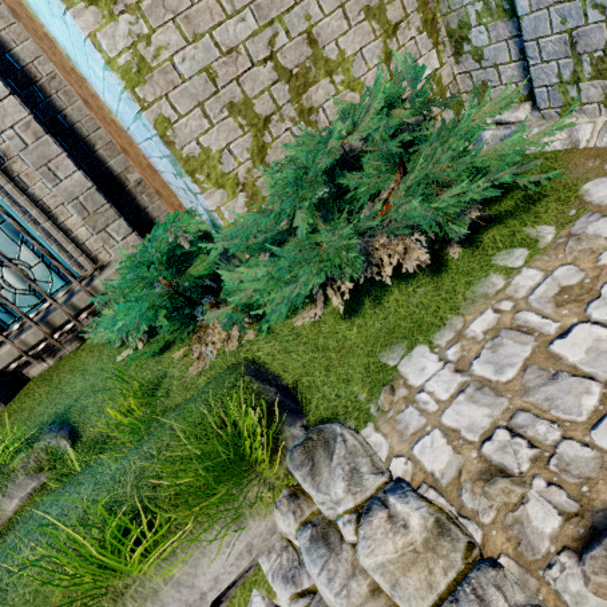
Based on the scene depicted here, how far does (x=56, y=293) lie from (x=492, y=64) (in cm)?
640

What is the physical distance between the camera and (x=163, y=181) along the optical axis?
21.4 feet

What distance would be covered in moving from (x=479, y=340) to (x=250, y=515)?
2.05 meters

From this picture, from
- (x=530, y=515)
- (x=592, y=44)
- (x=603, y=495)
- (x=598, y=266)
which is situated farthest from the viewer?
(x=592, y=44)

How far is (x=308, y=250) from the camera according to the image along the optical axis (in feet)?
9.40

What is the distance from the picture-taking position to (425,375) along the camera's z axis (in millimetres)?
2837

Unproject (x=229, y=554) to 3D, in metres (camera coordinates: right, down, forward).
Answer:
(-0.50, 1.70, 2.78)

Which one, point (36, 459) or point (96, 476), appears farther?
point (36, 459)

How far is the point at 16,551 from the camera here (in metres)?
3.49

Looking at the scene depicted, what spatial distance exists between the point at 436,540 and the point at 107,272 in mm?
6078

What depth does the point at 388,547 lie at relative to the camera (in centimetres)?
217

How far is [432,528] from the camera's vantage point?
2.12m

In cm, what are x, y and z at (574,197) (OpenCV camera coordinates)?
(200, -77, 310)

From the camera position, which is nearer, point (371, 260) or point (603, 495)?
point (603, 495)

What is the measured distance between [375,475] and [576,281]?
1.77 meters

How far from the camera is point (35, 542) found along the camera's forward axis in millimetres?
3448

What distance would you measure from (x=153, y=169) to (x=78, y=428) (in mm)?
3654

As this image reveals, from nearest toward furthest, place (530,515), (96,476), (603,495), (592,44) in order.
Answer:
1. (603,495)
2. (530,515)
3. (592,44)
4. (96,476)

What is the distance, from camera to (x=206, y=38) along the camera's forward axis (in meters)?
3.83

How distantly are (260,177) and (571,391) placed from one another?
3.26 metres

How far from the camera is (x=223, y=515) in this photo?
276cm

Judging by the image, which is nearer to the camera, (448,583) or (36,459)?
(448,583)

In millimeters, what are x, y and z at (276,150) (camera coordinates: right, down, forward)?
(-239, -1430, 4270)
